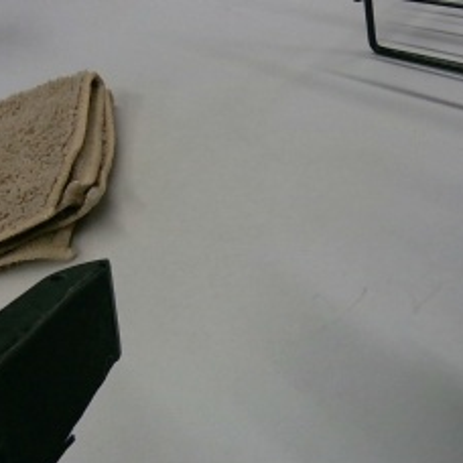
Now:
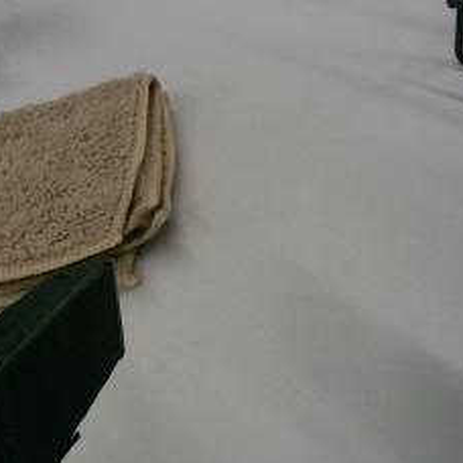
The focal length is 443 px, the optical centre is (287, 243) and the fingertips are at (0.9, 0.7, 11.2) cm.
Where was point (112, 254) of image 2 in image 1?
[51, 230]
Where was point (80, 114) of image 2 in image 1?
[27, 110]
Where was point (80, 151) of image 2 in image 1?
[25, 142]
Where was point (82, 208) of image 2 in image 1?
[22, 190]
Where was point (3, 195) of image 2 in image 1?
out of view
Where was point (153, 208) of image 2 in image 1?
[87, 186]
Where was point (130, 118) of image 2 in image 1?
[71, 111]
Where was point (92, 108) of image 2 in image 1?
[38, 104]
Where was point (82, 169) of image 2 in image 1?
[26, 158]
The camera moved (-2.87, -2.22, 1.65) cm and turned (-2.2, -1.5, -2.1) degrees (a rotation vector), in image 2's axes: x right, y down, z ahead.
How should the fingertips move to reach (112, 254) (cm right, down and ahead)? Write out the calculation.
Match in image 1: (51, 230)
Lens distortion: small
Without the rotation = (51, 230) rotated by (2.2, 1.5, 2.1) degrees = (66, 205)
Shift in y = 205 - 254 = -49 px
Pixels from centre = 205 - 243 = -38 px
Depth = (focal length · move down - pixels from centre · move ahead) / shift = (443 · (-2.22) - (-38) · 1.65) / (-49) = (-983.46 - (-62.7)) / (-49) = -920.76 / (-49) = 18.8 cm
Right of the camera = (x - centre x) · depth / focal length = (112 - 287) · 18.8 / 443 = -7.4 cm
Down from the camera = (y - centre y) · depth / focal length = (254 - 243) · 18.8 / 443 = 0.5 cm
From the fingertips = (right, down, depth) - fingertips = (-7.4, 0.5, 18.8) - (0.9, 0.7, 11.2) = (-8.3, -0.2, 7.6) cm
Is that point where the fingertips would close? no
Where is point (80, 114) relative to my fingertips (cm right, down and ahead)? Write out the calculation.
Match in image 1: (27, 110)
Lens distortion: small
Without the rotation = (27, 110) rotated by (2.2, 1.5, 2.1) degrees = (45, 84)
Shift in x = 45 - 80 = -35 px
Pixels from centre = 45 - 287 = -242 px
Depth = (focal length · move right - pixels from centre · move ahead) / shift = (443 · (-2.87) - (-242) · 1.65) / (-35) = (-1271.41 - (-399.3)) / (-35) = -872.11 / (-35) = 24.9 cm
Right of the camera = (x - centre x) · depth / focal length = (80 - 287) · 24.9 / 443 = -11.6 cm
Down from the camera = (y - centre y) · depth / focal length = (114 - 243) · 24.9 / 443 = -7.3 cm
From the fingertips = (right, down, depth) - fingertips = (-11.6, -7.3, 24.9) - (0.9, 0.7, 11.2) = (-12.5, -8.0, 13.7) cm
Is that point where the fingertips would close? no
